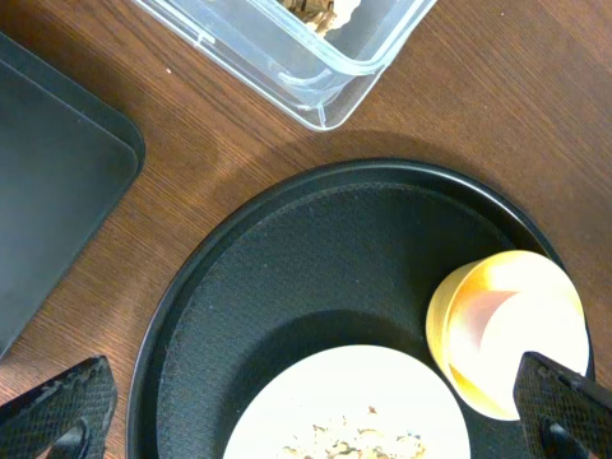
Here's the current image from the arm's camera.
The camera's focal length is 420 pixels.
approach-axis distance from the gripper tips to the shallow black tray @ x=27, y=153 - 18.4 centimeters
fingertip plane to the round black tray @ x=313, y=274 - 19.0 centimeters
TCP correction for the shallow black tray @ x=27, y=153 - left 18.4 centimeters; up 0.1 centimeters
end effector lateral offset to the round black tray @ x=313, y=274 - left 0.4 centimeters
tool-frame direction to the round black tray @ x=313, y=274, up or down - down
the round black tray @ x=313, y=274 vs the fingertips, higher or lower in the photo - higher
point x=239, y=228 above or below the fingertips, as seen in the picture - above
